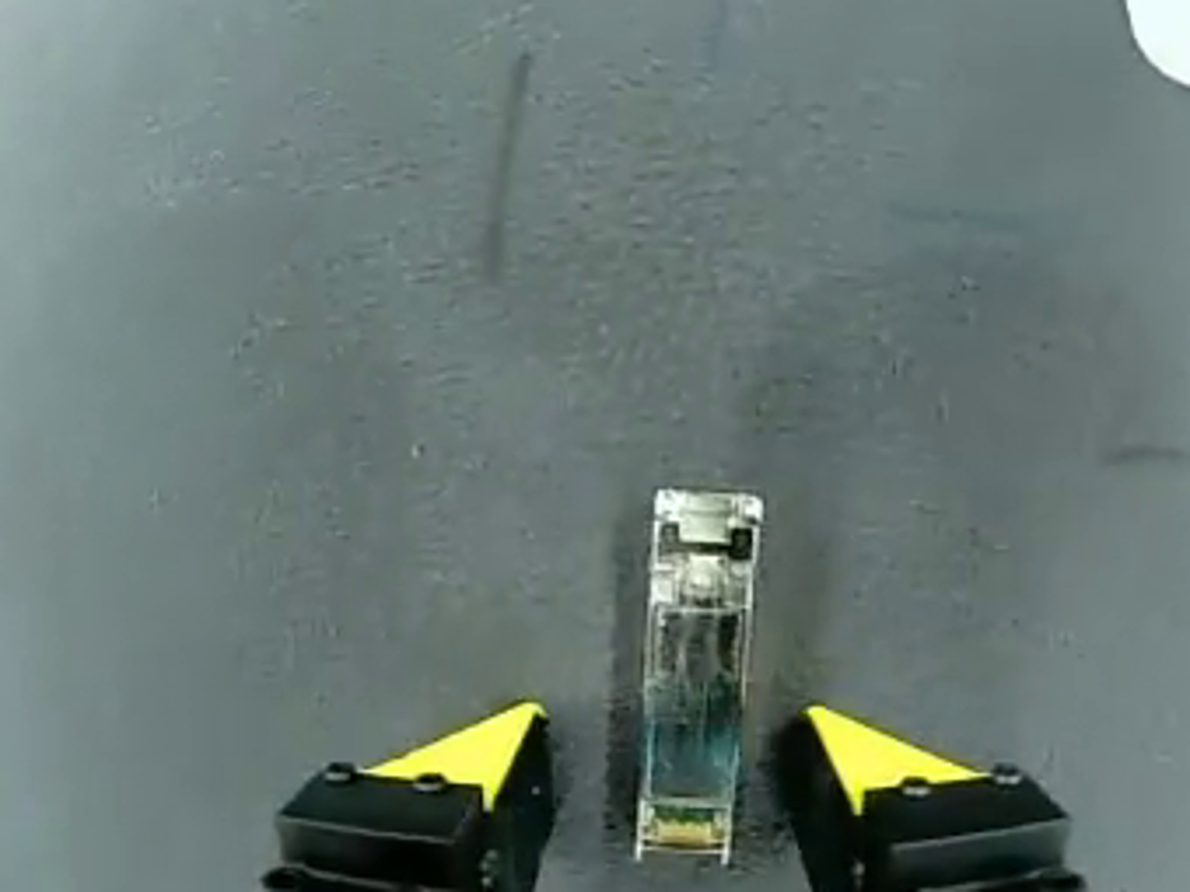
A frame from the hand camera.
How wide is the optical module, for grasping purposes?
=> ~0.015 m.
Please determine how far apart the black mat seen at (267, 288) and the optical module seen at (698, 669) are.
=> ~0.094 m.
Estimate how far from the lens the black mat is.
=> ~0.109 m.
